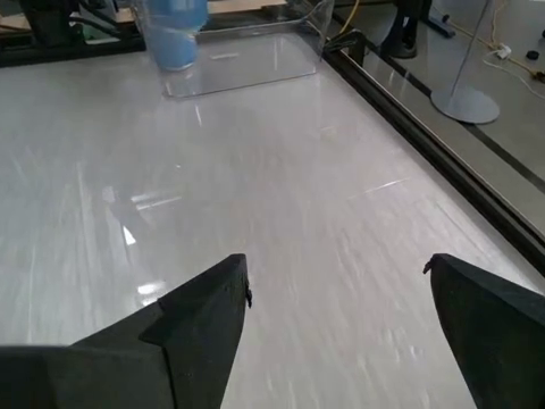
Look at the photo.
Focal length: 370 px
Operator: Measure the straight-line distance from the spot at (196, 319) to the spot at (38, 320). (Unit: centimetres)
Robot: It comes to 26.9 cm.
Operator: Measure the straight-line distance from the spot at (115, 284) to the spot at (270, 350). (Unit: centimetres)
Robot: It comes to 13.4 cm.
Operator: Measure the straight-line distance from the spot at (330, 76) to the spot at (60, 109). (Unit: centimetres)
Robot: It comes to 35.9 cm.
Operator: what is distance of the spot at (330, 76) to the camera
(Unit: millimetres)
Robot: Looks like 548 mm.
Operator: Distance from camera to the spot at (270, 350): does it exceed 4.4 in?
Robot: yes
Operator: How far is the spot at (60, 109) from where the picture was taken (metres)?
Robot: The camera is 0.471 m from the spot at (60, 109).
